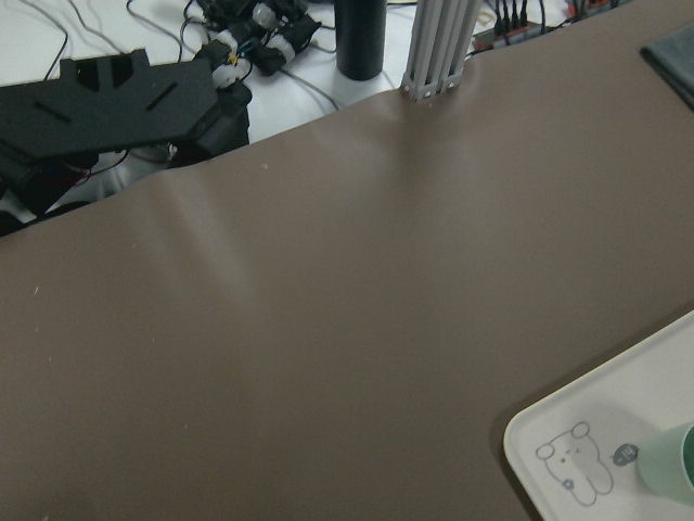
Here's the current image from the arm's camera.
Depth estimate for the spot at pixel x=146, y=189, please. Round it. Answer in a sentence. Answer: It's 21 inches away.
Please tell me the depth of the spot at pixel x=169, y=270 as seen from the camera. Round it. Answer in a sentence. Answer: It's 20 inches away.
Give the depth of the spot at pixel x=594, y=381 relative to the camera. Round it. Answer in a sentence. Answer: I'd estimate 19 inches.
i need the depth for the spot at pixel x=565, y=208
Round it. Answer in a sentence. Answer: The spot at pixel x=565, y=208 sits about 21 inches away.
Estimate how far from the lens the spot at pixel x=262, y=185 is. Round it. Tell me briefly. Answer: About 21 inches from the camera.
Which would the camera see as farther away: the spot at pixel x=440, y=28 or the spot at pixel x=333, y=502? Answer in a sentence. Answer: The spot at pixel x=440, y=28 sits farther back.
